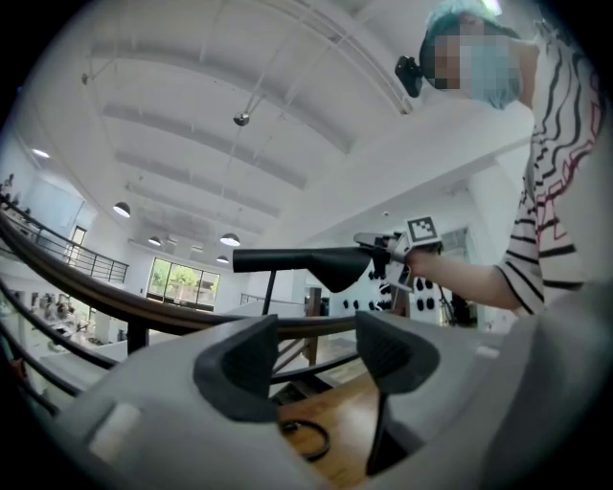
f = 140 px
Which is nearer in depth, the spot at pixel (378,206) or the spot at pixel (280,183)?

Closer: the spot at pixel (378,206)

Is the spot at pixel (190,254) nearer to the camera than the spot at pixel (339,149), or the other way round?

It looks like the spot at pixel (339,149) is nearer.

Which one is closer up, the spot at pixel (333,356) or the spot at pixel (401,213)?

Looks like the spot at pixel (333,356).

Say whether the spot at pixel (229,211) is located less than 2 meters from the camera that shot this. (Y/N)

N

Not the pixel distance, the real one: how far is the spot at pixel (280,183) from the spot at pixel (333,356) in m?

Best guess: 4.11 meters.

